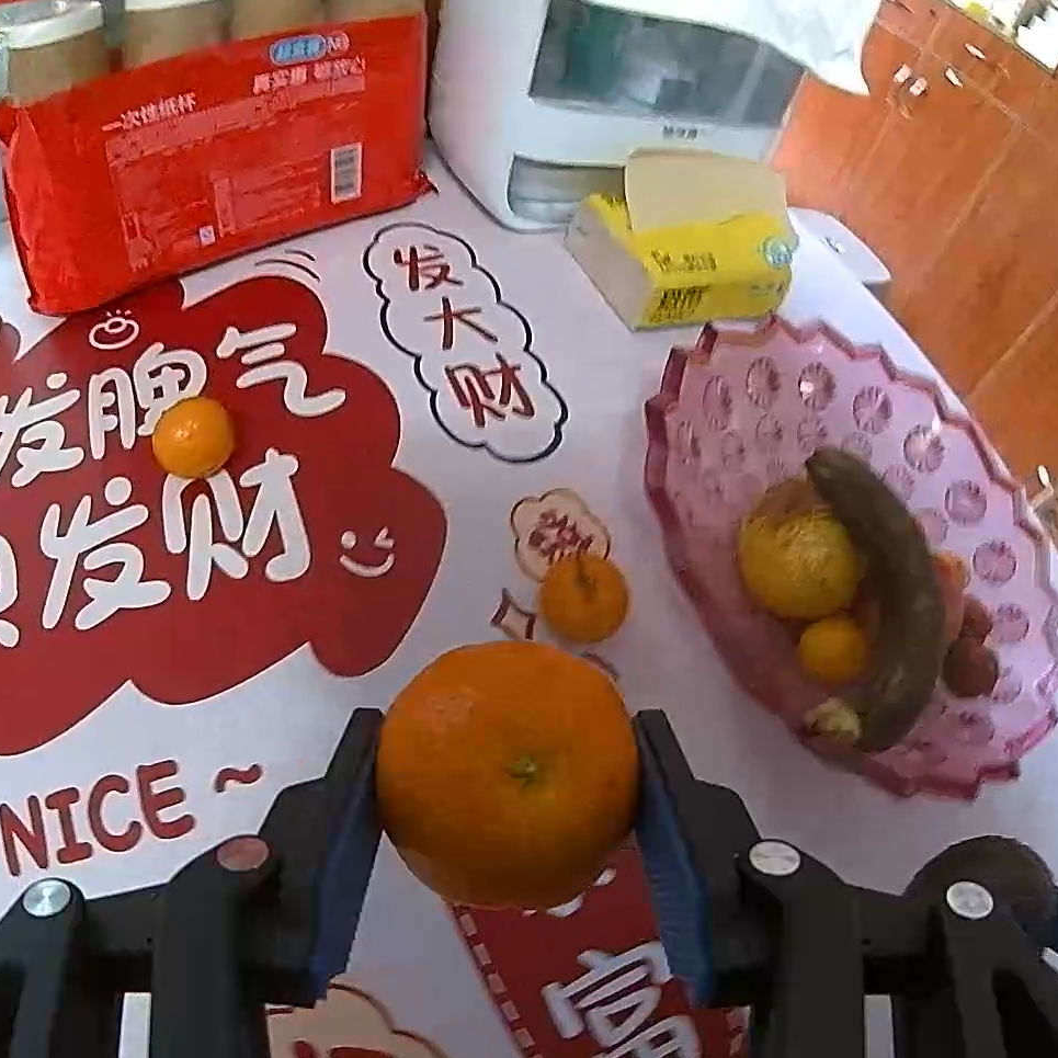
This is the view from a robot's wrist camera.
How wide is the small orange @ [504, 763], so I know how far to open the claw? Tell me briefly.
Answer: The small orange @ [504, 763]: about 40 millimetres.
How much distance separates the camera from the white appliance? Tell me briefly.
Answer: Depth: 274 millimetres.
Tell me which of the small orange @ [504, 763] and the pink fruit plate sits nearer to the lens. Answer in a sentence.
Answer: The nearer one is the small orange.
